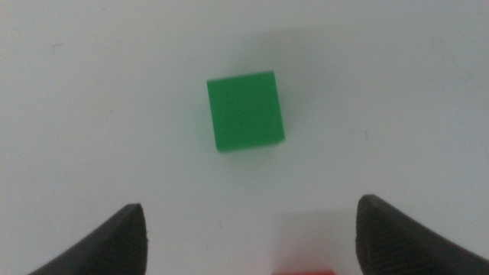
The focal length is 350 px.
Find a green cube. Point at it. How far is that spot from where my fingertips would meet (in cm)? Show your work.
Where the fingertips would meet: pixel (259, 222), depth ≈ 11.9 cm
Green cube: pixel (243, 96), depth ≈ 25.5 cm
Ahead = object depth - fingertip depth = 25.5 - 11.9 = 13.6 cm
Right of the fingertips ≈ -0.7 cm
Down from the fingertips ≈ -6.0 cm
Distance = √(ahead² + right² + down²) = √(13.6² + (-0.7)² + (-6.0)²) = 14.9 cm
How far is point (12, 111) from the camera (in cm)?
30.4
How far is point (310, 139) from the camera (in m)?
0.299
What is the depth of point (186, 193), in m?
0.294
